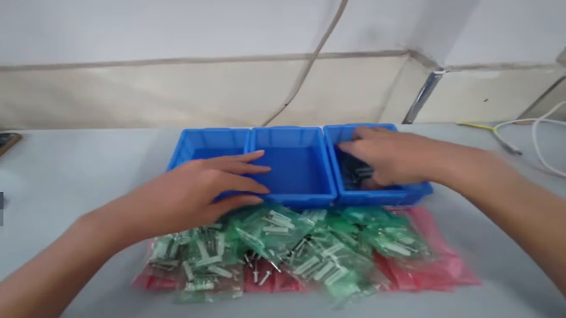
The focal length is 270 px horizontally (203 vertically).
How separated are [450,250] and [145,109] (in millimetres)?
540

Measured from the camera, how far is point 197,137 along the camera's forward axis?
0.386m

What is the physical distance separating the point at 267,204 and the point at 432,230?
18.3cm

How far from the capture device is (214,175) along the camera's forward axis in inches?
8.85

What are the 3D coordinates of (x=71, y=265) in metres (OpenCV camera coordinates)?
(-0.149, 0.098, 0.184)

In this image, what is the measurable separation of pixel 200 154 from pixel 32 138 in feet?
0.967

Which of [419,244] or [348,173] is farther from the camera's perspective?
[348,173]

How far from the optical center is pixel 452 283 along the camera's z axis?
26.7 cm

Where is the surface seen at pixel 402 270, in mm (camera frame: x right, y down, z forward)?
(103, 130, 256)

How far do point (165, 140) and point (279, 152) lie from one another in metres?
0.206

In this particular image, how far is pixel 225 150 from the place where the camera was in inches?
16.31

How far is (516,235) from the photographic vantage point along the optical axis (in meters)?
0.230

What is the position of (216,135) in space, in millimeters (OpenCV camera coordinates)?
(-98, -47, 384)

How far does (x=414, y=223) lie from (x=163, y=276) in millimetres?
270

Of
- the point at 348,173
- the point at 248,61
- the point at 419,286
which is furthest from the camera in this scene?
the point at 248,61

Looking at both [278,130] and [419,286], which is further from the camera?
[278,130]

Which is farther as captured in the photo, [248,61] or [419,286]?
[248,61]

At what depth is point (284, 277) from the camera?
0.856ft

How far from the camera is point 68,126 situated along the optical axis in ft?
1.681

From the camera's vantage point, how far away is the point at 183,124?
53.7 centimetres

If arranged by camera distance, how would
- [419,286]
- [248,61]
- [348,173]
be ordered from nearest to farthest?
[419,286]
[348,173]
[248,61]

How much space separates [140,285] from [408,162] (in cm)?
29.6

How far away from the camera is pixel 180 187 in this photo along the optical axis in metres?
0.212
